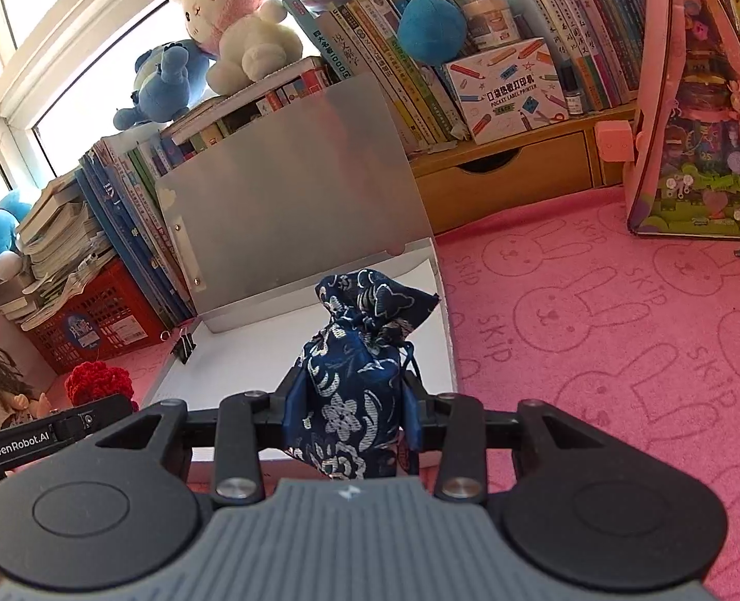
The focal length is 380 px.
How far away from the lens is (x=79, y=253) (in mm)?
414

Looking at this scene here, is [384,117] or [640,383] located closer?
[640,383]

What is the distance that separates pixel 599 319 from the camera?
0.250m

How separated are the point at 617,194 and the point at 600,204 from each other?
2.6 cm

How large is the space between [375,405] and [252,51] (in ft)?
1.407

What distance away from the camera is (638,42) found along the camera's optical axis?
302mm

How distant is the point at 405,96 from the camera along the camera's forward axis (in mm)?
413

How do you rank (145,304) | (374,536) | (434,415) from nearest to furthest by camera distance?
1. (374,536)
2. (434,415)
3. (145,304)

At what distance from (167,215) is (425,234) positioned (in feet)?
1.065

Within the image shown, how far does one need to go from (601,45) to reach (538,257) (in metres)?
0.272

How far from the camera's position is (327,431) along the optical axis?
11.6cm

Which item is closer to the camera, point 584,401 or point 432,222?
point 584,401

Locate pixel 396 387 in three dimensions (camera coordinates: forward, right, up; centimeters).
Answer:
(11.5, 0.8, -2.6)

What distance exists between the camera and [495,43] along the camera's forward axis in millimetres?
328

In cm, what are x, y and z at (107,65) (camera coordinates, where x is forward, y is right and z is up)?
(50.5, -49.9, 44.8)

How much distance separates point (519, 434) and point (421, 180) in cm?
36.2

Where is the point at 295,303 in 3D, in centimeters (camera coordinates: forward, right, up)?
(42.3, -8.3, -0.3)

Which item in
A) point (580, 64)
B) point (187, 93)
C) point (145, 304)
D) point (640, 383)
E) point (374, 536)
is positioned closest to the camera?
point (374, 536)

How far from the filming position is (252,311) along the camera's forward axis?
1.420 feet

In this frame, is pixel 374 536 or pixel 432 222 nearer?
pixel 374 536

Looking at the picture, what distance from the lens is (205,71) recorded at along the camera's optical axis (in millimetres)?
450

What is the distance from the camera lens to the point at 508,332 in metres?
0.282

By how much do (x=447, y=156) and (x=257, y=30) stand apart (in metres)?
0.285
